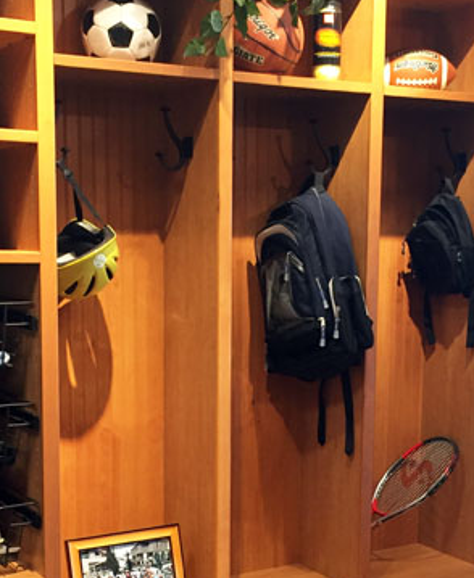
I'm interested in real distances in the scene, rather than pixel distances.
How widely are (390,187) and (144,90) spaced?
0.95 meters

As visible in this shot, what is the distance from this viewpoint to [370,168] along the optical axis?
307 centimetres

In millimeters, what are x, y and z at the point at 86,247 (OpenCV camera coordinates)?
(-383, -105, 2736)

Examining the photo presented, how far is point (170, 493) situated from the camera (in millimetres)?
3096

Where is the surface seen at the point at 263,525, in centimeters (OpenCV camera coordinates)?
(8, 75, 333)

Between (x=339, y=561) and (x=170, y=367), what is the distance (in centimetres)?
79

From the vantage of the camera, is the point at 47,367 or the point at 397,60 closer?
the point at 47,367

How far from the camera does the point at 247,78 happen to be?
285 cm

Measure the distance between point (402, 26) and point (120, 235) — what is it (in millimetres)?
1191

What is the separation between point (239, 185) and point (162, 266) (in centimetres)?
36

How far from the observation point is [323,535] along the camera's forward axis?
3.27 meters

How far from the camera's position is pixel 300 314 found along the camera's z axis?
118 inches

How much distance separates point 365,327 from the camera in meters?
3.03

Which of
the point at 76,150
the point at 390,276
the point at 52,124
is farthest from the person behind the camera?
the point at 390,276

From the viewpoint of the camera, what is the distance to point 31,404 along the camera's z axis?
254 cm

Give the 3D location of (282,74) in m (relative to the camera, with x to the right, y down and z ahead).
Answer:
(0.13, -0.59, 2.99)

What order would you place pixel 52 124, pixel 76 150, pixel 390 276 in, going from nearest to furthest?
pixel 52 124 → pixel 76 150 → pixel 390 276

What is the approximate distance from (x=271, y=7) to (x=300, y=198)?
525 millimetres

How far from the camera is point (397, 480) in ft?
10.9

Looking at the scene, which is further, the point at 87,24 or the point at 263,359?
the point at 263,359

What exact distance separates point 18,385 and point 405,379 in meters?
1.46

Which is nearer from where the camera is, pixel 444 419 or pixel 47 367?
pixel 47 367

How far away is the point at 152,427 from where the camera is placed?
3.11 metres
